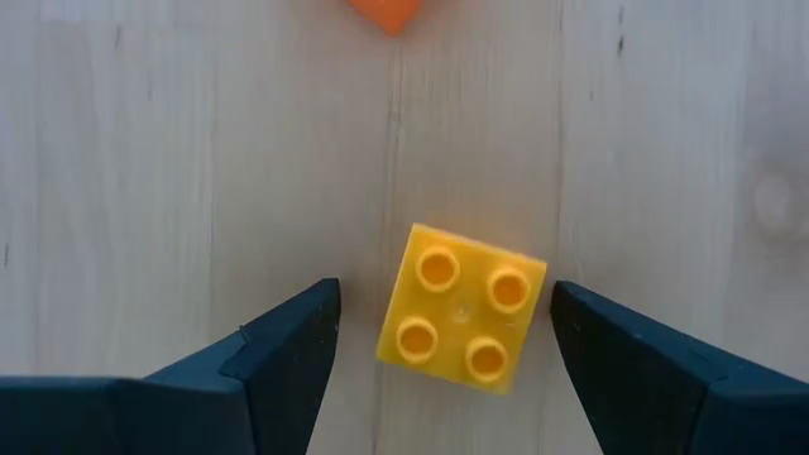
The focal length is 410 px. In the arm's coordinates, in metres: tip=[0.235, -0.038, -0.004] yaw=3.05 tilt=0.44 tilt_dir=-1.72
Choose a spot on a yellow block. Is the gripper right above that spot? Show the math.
Yellow block: pixel (462, 310)
Spot straight below the gripper: (445, 303)
Error right in the picture ≈ 0.002 m
Error up in the picture ≈ 0.000 m
Picture right, in the arm's axes = (cos(yaw), sin(yaw)) = (cos(3.05), sin(3.05)) = (-0.996, 0.091)
Picture up, in the arm's axes = (-sin(yaw), cos(yaw)) = (-0.091, -0.996)
Move = error right · picture right + error up · picture up = 0.002 · (-0.996, 0.091) + 0.000 · (-0.091, -0.996) = (-0.002, 0.000) m
Goal = tip + move = (0.235, -0.038) + (-0.002, 0.000) = (0.233, -0.038) m
Length of the move = √((-0.002)² + 0.000²) = 0.002 m
Lined up (within 0.02 m)? 0.002 < 0.02, so yes
